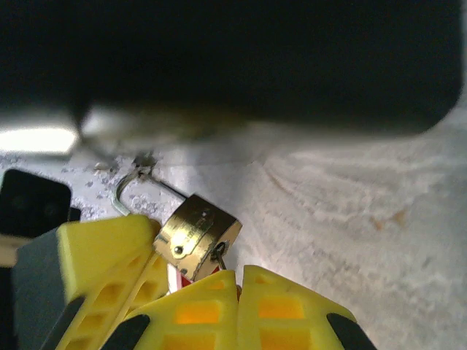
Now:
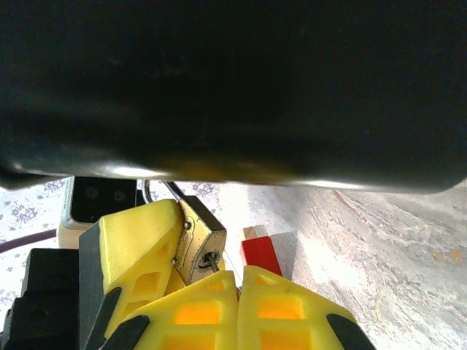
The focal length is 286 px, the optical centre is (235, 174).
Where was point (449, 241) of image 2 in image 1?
[393, 203]
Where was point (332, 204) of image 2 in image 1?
[269, 193]
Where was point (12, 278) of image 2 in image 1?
out of view
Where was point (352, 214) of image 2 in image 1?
[288, 199]
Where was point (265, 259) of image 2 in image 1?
hidden
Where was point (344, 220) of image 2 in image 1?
[280, 209]
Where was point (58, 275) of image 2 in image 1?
out of view
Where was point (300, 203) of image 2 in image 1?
[237, 202]
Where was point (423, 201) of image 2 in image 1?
[364, 160]
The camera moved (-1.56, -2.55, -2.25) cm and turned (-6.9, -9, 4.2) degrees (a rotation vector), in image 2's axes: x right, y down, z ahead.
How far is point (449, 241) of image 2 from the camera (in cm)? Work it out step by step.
In image 1: (393, 203)
Lens distortion: small
With the camera's turn undone = (393, 203) rotated by (6.9, 9, -4.2) degrees = (458, 155)
Disparity in y = 155 − 241 = -86 px
Pixels from centre = 155 − 174 = -19 px
Depth = (focal length × move down − pixels from centre × move ahead) ÷ disparity = (286 × (-2.55) − (-19) × (-2.25)) ÷ (-86) = (-729.3 − 42.75) ÷ (-86) = -772.05 ÷ (-86) = 9.0 cm
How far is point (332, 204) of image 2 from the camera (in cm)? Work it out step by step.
In image 1: (269, 193)
Lens distortion: small
With the camera's turn undone = (269, 193) rotated by (6.9, 9, -4.2) degrees = (316, 154)
Disparity in y = 154 − 204 = -50 px
Pixels from centre = 154 − 174 = -20 px
Depth = (focal length × move down − pixels from centre × move ahead) ÷ disparity = (286 × (-2.55) − (-20) × (-2.25)) ÷ (-50) = (-729.3 − 45) ÷ (-50) = -774.3 ÷ (-50) = 15.5 cm
